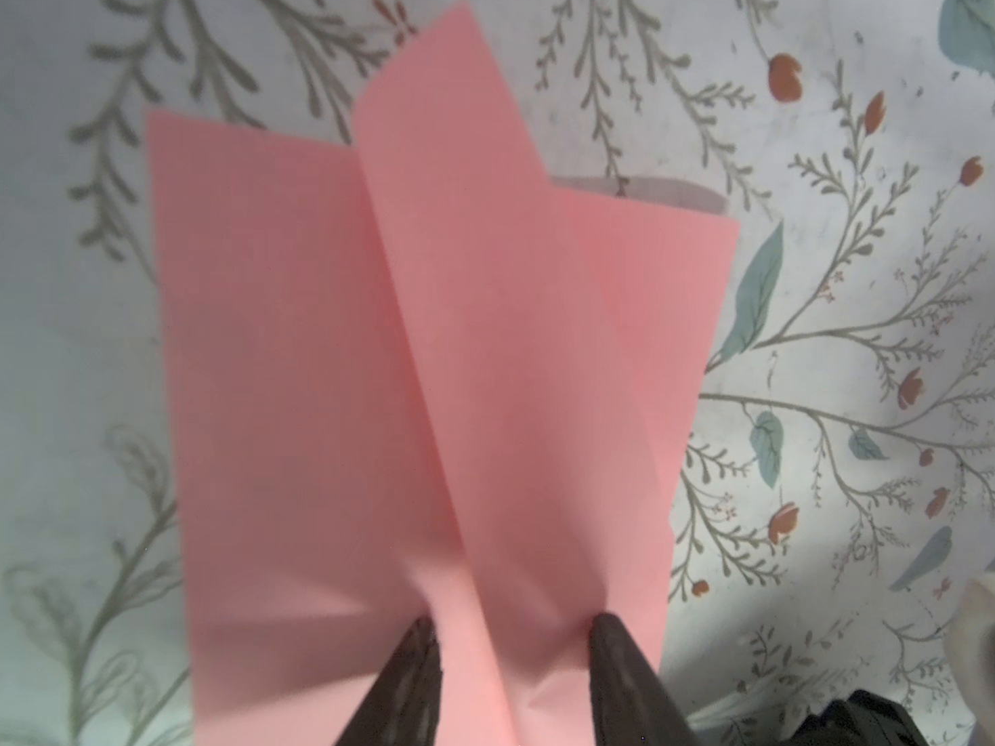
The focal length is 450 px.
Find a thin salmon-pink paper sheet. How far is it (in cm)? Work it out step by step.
Pixel: (441, 330)
Opposite edges: (171, 424), (699, 383)
Apparent size = sqrt((699 - 171)^2 + (424 - 383)^2) = 530 px
Actual size: about 9.9 cm
Distance from the camera = focal length * actual size / apparent size = 450 * 9.9 / 530 = 8.4 cm
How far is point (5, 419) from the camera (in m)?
0.061
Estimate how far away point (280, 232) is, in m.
0.066
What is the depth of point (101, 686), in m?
0.076
